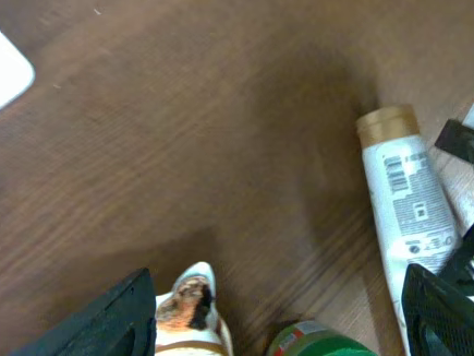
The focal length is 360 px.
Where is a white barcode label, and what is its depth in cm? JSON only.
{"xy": [397, 179], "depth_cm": 26.3}
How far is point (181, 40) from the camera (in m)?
0.308
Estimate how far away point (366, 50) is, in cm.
34.2
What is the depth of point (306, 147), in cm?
30.4
